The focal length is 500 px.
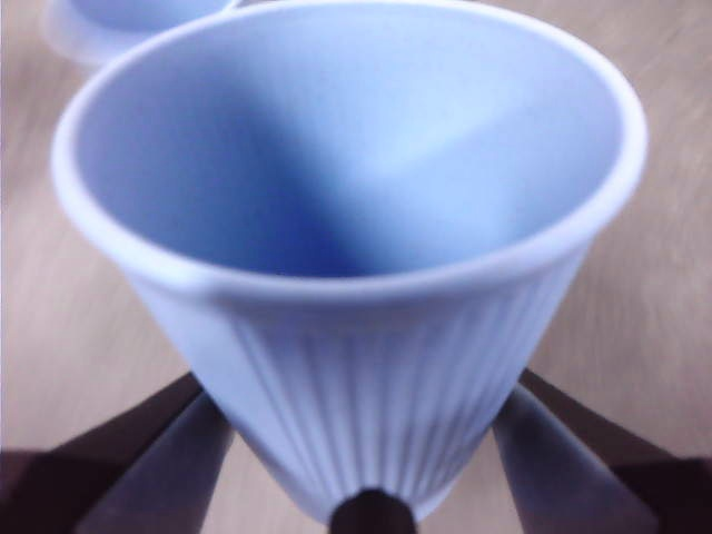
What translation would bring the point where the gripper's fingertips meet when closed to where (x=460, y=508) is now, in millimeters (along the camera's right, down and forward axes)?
(41, 78, 81)

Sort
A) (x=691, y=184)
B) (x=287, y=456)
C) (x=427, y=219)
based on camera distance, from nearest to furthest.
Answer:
(x=287, y=456)
(x=427, y=219)
(x=691, y=184)

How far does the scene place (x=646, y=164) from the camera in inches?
10.96

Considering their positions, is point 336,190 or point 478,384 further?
point 336,190

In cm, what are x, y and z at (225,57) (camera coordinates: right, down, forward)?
(-2.6, -3.9, 9.4)

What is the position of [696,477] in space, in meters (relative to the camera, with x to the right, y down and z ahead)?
(0.049, 0.032, 0.074)

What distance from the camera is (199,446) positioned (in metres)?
0.106

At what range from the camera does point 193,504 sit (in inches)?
4.04

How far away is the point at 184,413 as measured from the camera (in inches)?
4.22

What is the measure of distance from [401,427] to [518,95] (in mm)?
61

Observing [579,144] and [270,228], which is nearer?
[579,144]

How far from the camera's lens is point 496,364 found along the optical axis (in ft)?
0.228

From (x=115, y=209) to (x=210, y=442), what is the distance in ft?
0.189

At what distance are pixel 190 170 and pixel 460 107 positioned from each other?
0.055 meters

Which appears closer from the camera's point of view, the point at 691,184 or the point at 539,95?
the point at 539,95

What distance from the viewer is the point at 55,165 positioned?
63mm

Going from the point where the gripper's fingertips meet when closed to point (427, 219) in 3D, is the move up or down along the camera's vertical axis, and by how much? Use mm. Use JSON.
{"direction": "up", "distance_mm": 37}

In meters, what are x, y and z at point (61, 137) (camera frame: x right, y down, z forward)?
(-0.040, -0.017, 0.067)

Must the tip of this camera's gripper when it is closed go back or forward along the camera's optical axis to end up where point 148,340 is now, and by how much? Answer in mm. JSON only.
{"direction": "forward", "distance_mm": 120}

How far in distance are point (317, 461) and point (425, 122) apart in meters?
0.071

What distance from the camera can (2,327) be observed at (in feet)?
0.857

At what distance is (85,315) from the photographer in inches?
10.30

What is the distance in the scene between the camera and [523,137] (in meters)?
0.092

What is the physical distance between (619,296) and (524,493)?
16.9cm

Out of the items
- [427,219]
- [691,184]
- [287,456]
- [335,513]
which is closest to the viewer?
[335,513]

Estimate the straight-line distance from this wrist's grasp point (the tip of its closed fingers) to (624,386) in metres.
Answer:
0.156

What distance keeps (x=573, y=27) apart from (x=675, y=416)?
245 mm
